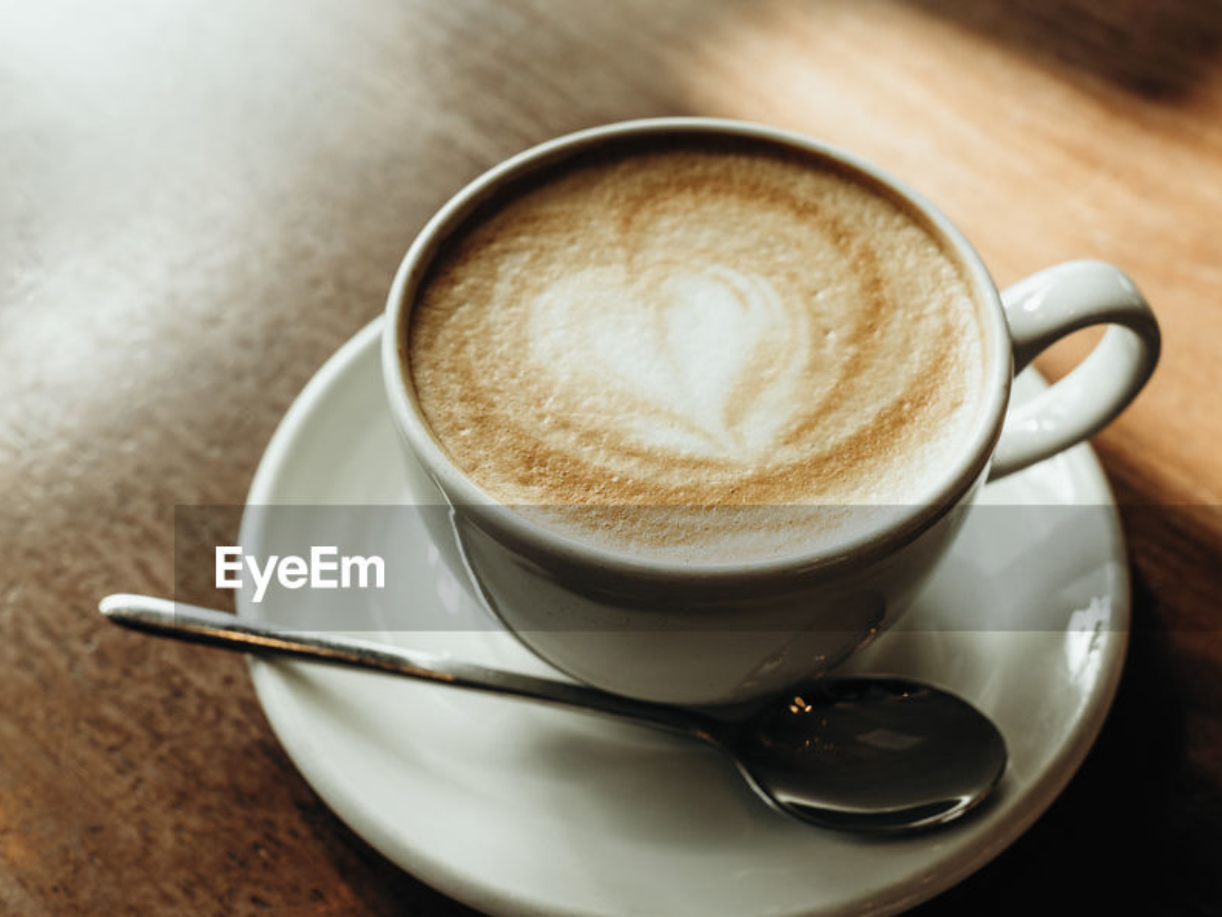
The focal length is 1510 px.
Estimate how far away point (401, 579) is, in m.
0.28
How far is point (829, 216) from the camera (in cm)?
26.0
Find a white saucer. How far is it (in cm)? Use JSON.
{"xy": [656, 789], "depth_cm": 24.6}
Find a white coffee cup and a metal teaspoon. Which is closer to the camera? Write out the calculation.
White coffee cup: at (796, 587), depth: about 21.4 cm
Metal teaspoon: at (773, 746), depth: about 24.5 cm
Comparison: 21.4 < 24.5
Answer: white coffee cup
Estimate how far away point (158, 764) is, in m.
0.26
